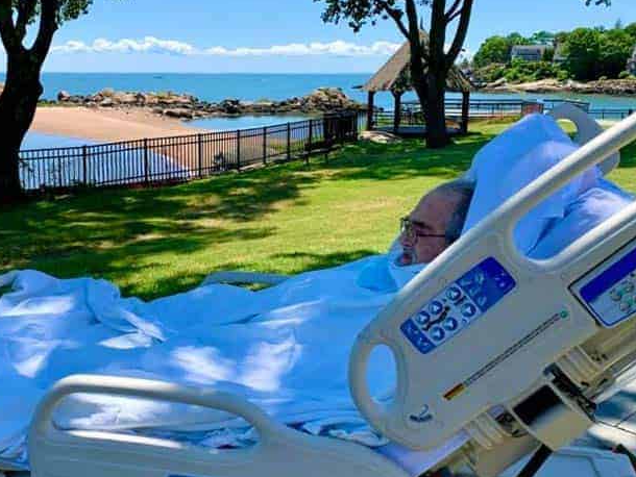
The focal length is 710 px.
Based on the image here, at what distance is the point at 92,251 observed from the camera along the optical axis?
9.46 meters

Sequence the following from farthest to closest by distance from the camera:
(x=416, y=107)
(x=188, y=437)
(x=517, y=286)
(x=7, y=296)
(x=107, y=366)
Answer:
1. (x=416, y=107)
2. (x=7, y=296)
3. (x=107, y=366)
4. (x=188, y=437)
5. (x=517, y=286)

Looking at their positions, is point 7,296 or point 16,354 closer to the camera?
point 16,354

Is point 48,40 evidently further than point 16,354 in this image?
Yes

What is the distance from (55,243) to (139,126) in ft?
127

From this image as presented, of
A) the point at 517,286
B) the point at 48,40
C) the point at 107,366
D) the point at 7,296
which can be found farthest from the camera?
the point at 48,40

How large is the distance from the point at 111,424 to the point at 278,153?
20.9m

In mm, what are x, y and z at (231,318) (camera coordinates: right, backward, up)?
(-394, -3242, -364)

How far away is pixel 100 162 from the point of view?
733 inches

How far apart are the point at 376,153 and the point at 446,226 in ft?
63.4

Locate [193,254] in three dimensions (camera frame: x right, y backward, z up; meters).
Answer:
(-1.48, -8.41, -0.19)

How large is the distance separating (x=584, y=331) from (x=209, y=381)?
4.28 feet

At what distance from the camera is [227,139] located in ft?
71.8

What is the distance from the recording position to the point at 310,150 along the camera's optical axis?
2273 cm

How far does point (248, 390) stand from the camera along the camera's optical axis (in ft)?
8.24

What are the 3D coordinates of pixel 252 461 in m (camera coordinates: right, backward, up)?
(-0.19, -2.06, -0.65)

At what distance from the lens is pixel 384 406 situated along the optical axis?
2.05 meters

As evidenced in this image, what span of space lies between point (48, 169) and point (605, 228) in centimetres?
1725

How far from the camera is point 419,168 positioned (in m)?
16.3

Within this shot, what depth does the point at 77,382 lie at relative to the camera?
6.84ft

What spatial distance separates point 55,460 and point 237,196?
477 inches

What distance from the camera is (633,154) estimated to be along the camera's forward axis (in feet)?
49.4
